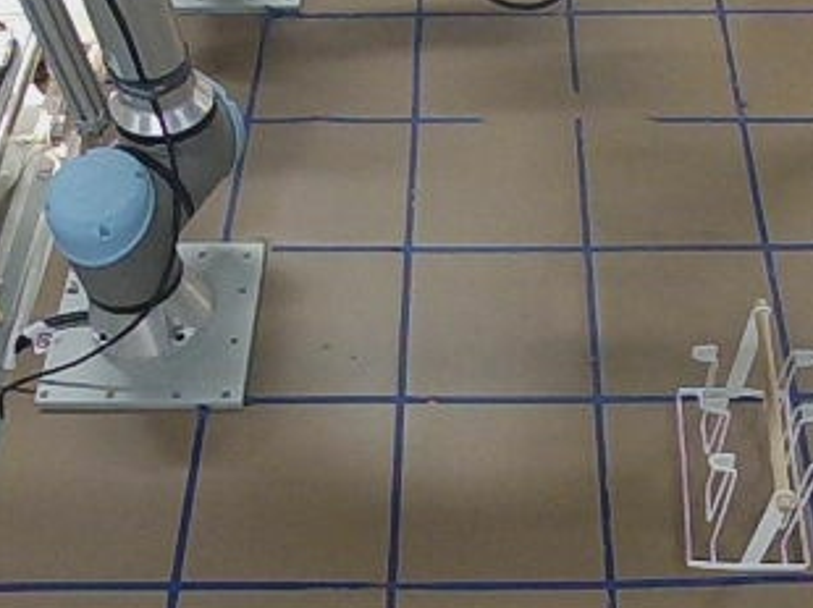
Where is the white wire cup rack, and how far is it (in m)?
(748, 480), 1.118 m
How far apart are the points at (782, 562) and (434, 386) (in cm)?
45.8
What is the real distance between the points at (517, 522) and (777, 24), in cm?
95.7
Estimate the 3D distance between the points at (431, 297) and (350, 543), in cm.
35.9
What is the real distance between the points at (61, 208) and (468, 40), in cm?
74.5
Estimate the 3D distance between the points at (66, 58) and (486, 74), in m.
0.586
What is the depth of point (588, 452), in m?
1.146
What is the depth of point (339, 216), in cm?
133.5
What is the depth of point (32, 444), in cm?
115.2
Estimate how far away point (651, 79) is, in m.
1.458
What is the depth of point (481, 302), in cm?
125.7
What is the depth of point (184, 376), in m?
1.185
